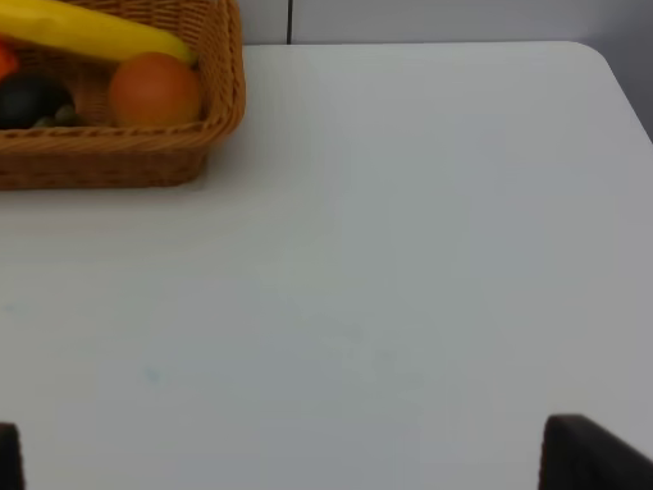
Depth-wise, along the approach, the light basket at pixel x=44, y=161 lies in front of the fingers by 38.8 centimeters.
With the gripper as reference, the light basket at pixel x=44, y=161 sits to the left.
